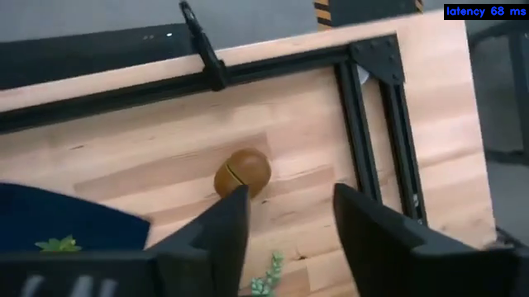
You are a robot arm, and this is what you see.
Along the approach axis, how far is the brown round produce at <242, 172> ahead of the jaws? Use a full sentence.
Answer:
To be level with the brown round produce at <242, 172>, the gripper must still advance 0.157 metres.
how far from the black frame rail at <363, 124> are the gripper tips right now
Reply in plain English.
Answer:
Straight-line range from the fingertips to the black frame rail at <363, 124>: 0.248 metres.
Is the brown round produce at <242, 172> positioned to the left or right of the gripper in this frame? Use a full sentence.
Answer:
In this image, the brown round produce at <242, 172> sits on the gripper's left.
